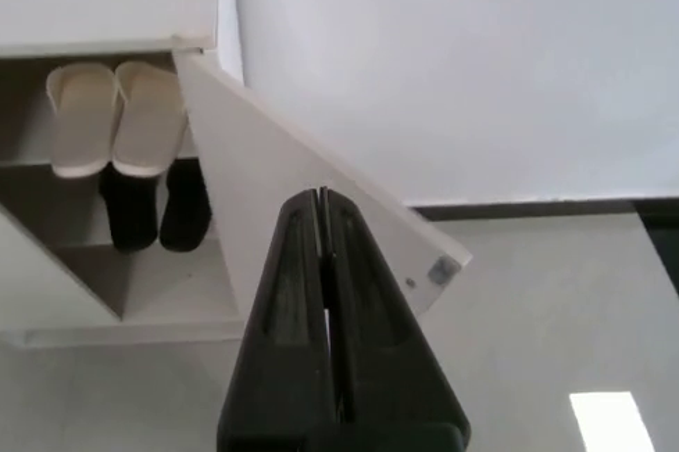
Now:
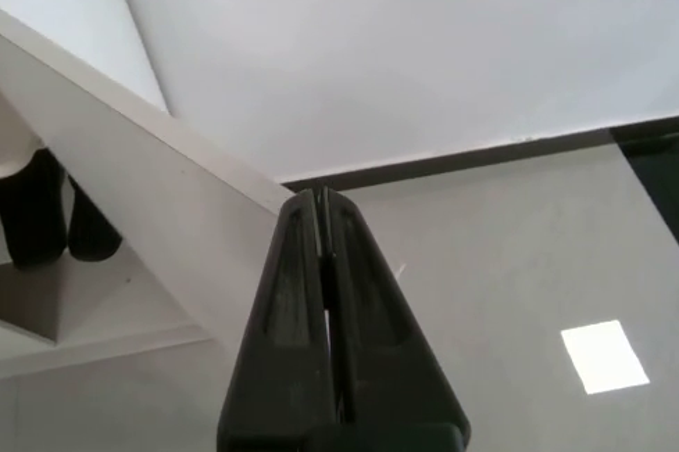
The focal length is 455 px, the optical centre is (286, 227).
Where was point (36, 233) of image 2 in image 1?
[134, 224]
